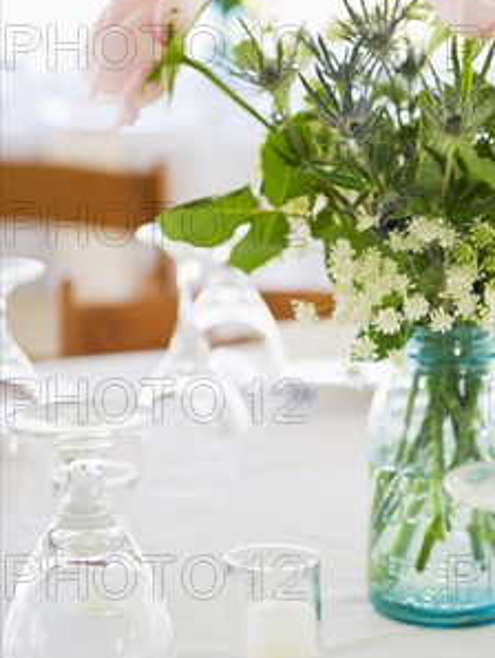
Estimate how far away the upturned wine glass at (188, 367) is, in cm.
216.7
